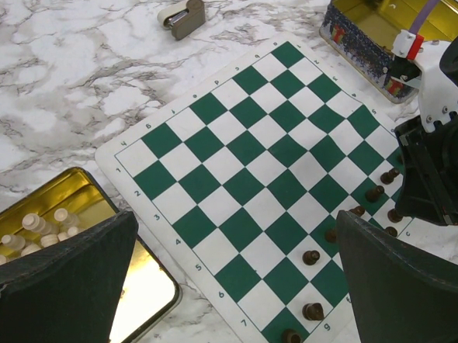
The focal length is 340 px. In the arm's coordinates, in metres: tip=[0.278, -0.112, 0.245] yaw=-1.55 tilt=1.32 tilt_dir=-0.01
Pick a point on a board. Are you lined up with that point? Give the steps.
Board: pixel (237, 171)
Going straight down, the gripper lands at: (223, 286)
Error right in the picture ≈ 0.015 m
Error up in the picture ≈ 0.133 m
Picture right, in the arm's axes = (cos(yaw), sin(yaw)) = (cos(-1.55), sin(-1.55)) = (0.021, -1.000)
Picture up, in the arm's axes = (-sin(yaw), cos(yaw)) = (1.000, 0.021)
Move = error right * picture right + error up * picture up = 0.015 * (0.021, -1.000) + 0.133 * (1.000, 0.021) = (0.133, -0.012) m
New position = tip + move = (0.278, -0.112) + (0.133, -0.012) = (0.411, -0.124) m
Distance to move = sqrt(0.133^2 + (-0.012)^2) = 0.134 m
Lined up (within 0.02 m)? 0.134 >= 0.02, so no
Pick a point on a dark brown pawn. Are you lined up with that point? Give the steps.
Dark brown pawn: pixel (313, 310)
Going straight down, the gripper lands at: (223, 286)
Error right in the picture ≈ 0.087 m
Error up in the picture ≈ -0.027 m
Picture right, in the arm's axes = (cos(yaw), sin(yaw)) = (cos(-1.55), sin(-1.55)) = (0.021, -1.000)
Picture up, in the arm's axes = (-sin(yaw), cos(yaw)) = (1.000, 0.021)
Move = error right * picture right + error up * picture up = 0.087 * (0.021, -1.000) + (-0.027) * (1.000, 0.021) = (-0.025, -0.088) m
New position = tip + move = (0.278, -0.112) + (-0.025, -0.088) = (0.253, -0.200) m
Distance to move = sqrt((-0.025)^2 + (-0.088)^2) = 0.091 m
Lined up (within 0.02 m)? 0.091 >= 0.02, so no
